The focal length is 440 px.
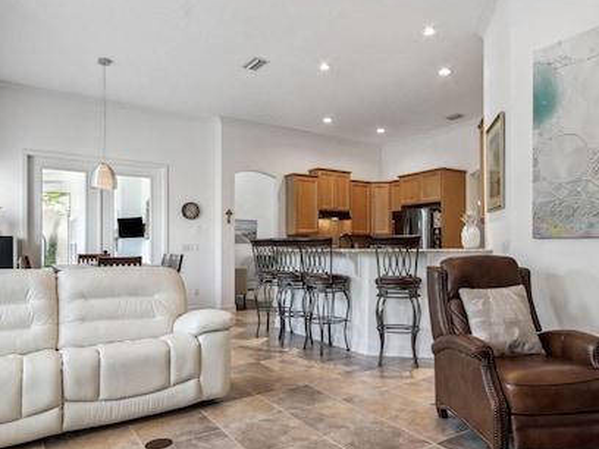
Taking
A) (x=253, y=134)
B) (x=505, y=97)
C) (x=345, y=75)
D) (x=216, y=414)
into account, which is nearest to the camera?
(x=216, y=414)

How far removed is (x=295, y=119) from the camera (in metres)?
7.43

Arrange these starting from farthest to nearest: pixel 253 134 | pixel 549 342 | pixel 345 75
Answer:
pixel 253 134 > pixel 345 75 > pixel 549 342

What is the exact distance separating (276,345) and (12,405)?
274 cm

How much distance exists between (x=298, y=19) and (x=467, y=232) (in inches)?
103

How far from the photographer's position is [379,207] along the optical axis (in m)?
8.51

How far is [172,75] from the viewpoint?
18.7 ft

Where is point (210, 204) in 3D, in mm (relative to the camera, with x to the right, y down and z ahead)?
(-1419, -308, 7364)

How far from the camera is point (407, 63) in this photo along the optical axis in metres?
5.10

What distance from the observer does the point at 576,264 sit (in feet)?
9.10

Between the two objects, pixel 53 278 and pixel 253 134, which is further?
pixel 253 134

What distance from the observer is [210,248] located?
7.33 metres

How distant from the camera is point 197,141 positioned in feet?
24.1

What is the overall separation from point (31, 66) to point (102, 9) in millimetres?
1902

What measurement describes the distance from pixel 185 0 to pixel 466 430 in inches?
159

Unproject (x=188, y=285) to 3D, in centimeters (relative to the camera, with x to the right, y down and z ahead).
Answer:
(-173, 98, 710)

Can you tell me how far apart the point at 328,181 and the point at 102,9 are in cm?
461

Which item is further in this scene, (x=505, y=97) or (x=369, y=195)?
(x=369, y=195)

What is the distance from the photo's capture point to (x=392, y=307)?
14.0 ft

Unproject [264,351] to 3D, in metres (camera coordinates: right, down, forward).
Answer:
(-0.35, 1.35, 4.60)

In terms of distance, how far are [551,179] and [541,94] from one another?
2.02ft

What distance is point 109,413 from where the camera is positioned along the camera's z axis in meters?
2.71

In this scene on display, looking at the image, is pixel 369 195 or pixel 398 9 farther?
pixel 369 195
